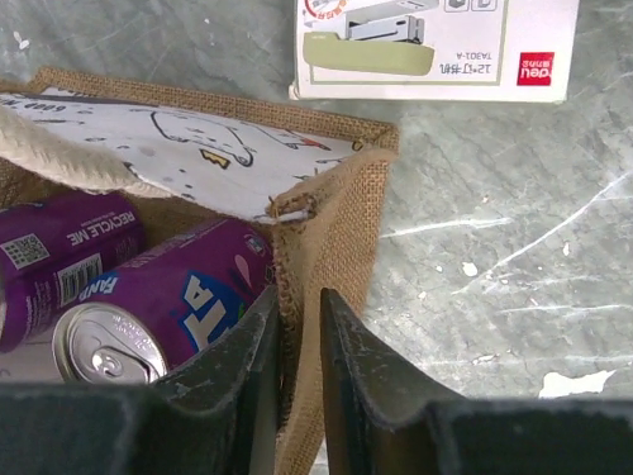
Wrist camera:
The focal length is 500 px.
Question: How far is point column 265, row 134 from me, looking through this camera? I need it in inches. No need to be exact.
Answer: The camera is 9 inches from point column 265, row 134.

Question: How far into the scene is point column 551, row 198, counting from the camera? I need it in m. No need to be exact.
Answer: Its depth is about 0.24 meters.

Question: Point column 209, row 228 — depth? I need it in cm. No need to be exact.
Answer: Approximately 26 centimeters.

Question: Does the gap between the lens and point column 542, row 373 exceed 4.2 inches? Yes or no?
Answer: yes

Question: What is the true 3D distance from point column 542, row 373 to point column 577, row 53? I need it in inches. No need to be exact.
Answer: Around 6 inches, point to point.

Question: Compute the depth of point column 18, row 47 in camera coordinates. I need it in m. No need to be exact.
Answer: Around 0.30 meters.

